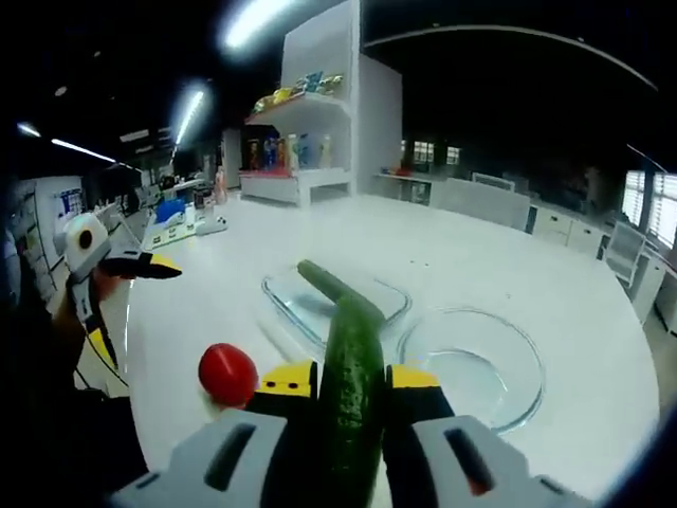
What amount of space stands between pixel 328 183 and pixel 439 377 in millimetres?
1000

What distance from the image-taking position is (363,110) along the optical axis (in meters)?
2.529

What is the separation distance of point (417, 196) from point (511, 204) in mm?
1898

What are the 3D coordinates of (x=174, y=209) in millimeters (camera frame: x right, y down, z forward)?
(-1015, -266, 969)

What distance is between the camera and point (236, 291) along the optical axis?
38.5cm

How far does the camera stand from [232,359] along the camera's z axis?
0.609 feet

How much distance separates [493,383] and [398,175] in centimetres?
275.3

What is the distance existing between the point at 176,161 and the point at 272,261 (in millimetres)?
6538

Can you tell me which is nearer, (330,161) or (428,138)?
(330,161)

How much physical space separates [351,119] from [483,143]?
277.3cm

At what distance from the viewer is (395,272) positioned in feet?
1.506

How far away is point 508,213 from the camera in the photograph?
811 millimetres

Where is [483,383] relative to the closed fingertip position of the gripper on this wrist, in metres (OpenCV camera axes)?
(0.152, 0.101, 0.075)

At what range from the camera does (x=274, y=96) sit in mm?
996

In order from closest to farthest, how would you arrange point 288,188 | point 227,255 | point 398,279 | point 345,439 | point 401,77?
point 345,439 → point 398,279 → point 227,255 → point 288,188 → point 401,77

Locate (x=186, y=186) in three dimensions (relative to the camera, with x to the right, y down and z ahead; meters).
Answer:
(-4.393, -1.838, 4.605)

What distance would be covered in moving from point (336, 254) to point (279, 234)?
23.6cm

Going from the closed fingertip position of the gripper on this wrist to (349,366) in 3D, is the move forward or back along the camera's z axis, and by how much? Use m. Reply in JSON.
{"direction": "back", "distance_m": 0.030}

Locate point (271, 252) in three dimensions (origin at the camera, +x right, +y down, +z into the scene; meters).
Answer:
(-0.201, -0.007, 0.545)

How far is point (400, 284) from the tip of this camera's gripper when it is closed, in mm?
302

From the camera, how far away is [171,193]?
425.2 centimetres

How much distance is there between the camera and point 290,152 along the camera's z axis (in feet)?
3.119

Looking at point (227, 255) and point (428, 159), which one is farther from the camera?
point (428, 159)

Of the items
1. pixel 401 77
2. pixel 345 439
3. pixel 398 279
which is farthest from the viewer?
pixel 401 77

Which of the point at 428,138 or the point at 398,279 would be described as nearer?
the point at 398,279

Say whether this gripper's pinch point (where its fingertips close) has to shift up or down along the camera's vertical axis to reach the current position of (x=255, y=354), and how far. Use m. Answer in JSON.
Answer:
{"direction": "down", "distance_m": 0.076}

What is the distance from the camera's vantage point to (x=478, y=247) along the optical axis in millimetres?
590
